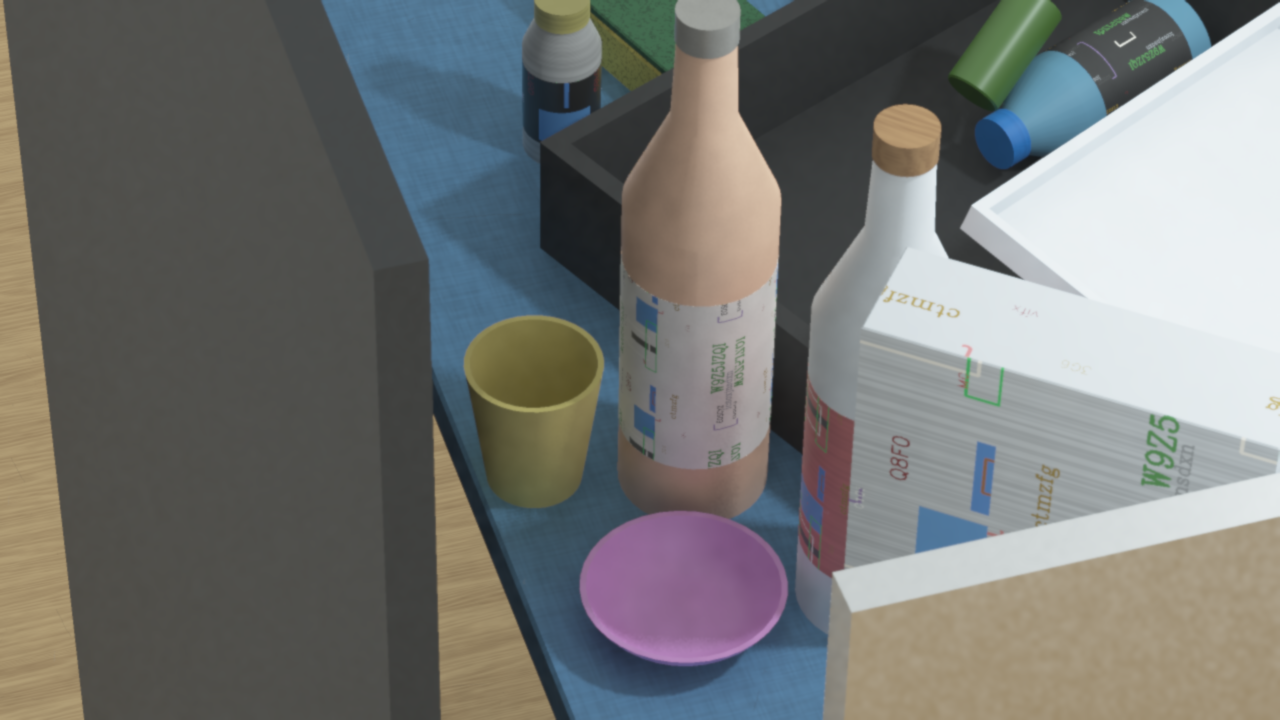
The cylinder seen at (x=1003, y=51) sits two hundred twenty-nine centimetres from the camera.
The depth of the bowl seen at (x=683, y=587) is two hundred ten centimetres.
The image puts the cup seen at (x=534, y=406) at a depth of two hundred sixteen centimetres.
